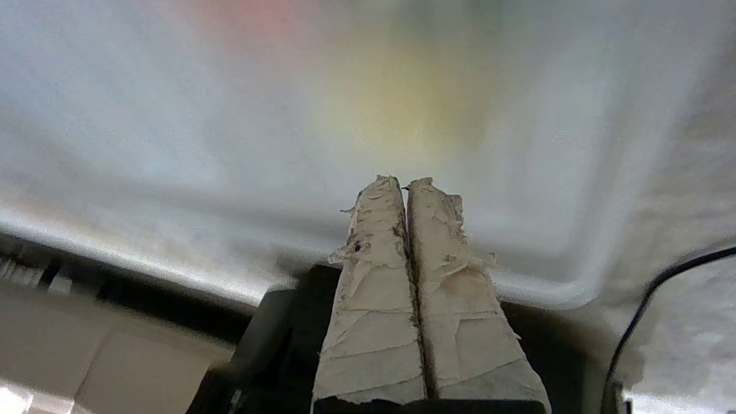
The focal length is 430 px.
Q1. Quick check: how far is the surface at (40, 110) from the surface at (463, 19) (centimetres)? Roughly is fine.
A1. 40 cm

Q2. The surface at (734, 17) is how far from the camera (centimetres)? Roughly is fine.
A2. 15 cm

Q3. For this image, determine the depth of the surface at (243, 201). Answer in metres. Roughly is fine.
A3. 0.43 m

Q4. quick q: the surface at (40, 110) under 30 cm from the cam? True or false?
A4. false

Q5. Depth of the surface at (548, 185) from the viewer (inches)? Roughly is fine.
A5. 10 in

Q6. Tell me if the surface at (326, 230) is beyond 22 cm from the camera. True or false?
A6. true

